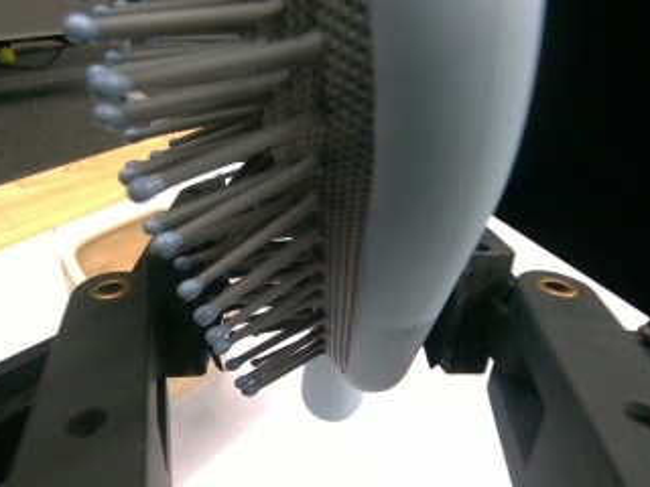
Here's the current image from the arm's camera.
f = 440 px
Operator: Estimate the distance between the camera and the point at (122, 207). Measure in millimetres. Leave out the unit.
Robot: 403
Operator: Estimate the distance between the camera and the point at (523, 439). Measure in millimetres. Leave out the unit.
Robot: 76
Operator: Estimate the distance between the camera and the point at (285, 380). Measure in millimetres. Leave out the unit.
Robot: 328
Operator: Estimate the distance between the camera and the point at (72, 281). Measure in millimetres. Leave out the unit.
Robot: 222
Operator: Estimate the distance between the camera and the point at (100, 378). Measure in millimetres. Leave out the unit.
Robot: 57
Operator: Estimate the distance between the camera and the point at (295, 285). Measure in millimetres. Leave out the unit.
Robot: 83
